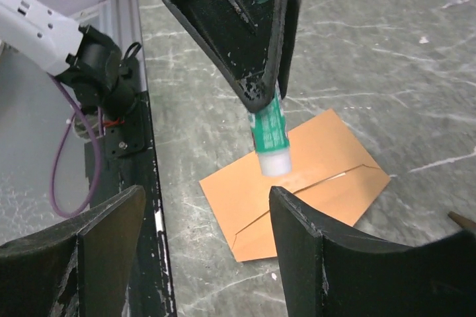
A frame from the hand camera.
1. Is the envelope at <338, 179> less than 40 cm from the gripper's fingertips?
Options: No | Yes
Yes
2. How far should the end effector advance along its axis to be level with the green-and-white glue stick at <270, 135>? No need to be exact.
2 cm
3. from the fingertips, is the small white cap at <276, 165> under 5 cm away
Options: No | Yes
Yes
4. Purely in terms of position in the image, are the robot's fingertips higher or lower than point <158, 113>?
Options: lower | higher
lower
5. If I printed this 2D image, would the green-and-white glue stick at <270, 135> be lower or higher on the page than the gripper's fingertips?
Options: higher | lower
higher
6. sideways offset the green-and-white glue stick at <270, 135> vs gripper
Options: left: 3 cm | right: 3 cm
right: 3 cm
